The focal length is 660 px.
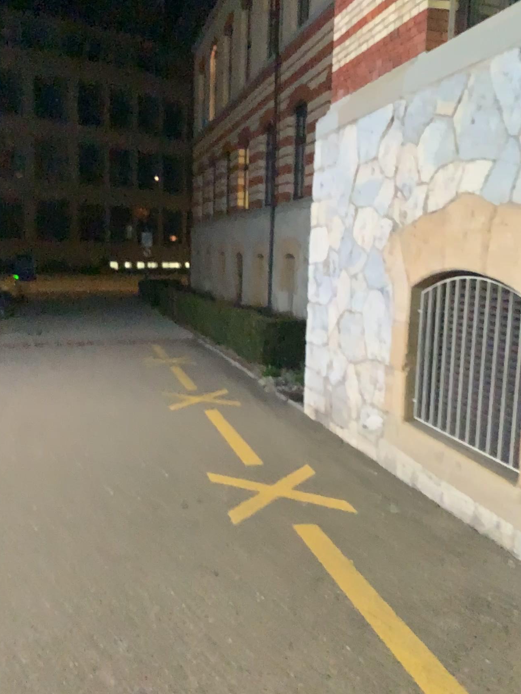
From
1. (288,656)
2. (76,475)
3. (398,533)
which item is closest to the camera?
(288,656)

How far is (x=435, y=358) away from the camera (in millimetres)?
4429

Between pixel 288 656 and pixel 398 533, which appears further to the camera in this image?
pixel 398 533

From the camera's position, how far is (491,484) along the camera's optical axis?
377 cm

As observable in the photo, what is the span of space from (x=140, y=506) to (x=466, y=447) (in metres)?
2.09

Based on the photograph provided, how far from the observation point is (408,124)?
458 cm

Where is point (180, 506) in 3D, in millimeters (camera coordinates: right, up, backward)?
(-513, -1019, -4245)

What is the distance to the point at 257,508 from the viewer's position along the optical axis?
419 cm

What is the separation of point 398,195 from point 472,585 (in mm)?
2722

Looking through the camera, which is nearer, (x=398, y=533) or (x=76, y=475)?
(x=398, y=533)

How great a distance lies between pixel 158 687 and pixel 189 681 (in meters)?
0.11

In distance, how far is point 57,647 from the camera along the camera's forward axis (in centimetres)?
268

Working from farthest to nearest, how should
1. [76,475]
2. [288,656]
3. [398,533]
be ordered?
[76,475] → [398,533] → [288,656]

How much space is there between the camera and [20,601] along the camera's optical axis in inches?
120

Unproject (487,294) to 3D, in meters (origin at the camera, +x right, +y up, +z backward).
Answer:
(1.36, 0.32, -3.93)

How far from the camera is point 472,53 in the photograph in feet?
12.5

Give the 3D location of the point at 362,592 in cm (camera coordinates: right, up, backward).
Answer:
(48, -115, -313)

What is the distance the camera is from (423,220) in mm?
4426

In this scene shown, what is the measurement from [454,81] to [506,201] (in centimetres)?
101

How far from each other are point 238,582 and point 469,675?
3.80 feet

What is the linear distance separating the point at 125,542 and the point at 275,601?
3.39ft

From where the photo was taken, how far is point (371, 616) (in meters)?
2.90
